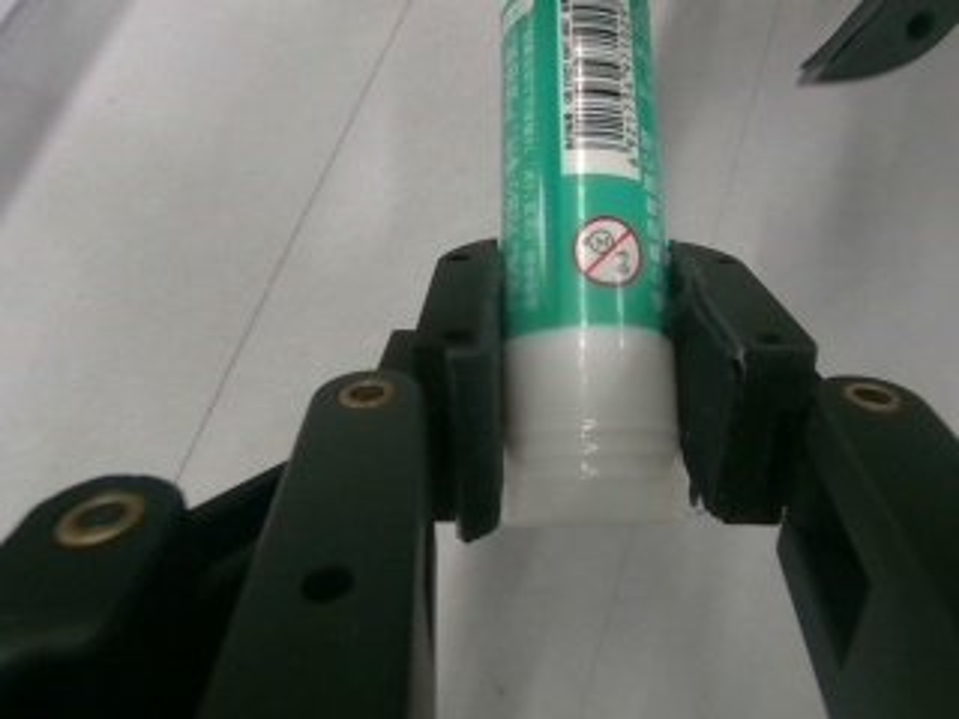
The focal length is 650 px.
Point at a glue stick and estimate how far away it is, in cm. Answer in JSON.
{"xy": [588, 384], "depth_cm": 7.6}
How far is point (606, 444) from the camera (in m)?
0.075
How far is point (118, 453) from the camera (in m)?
0.132
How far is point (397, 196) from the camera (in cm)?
15.2
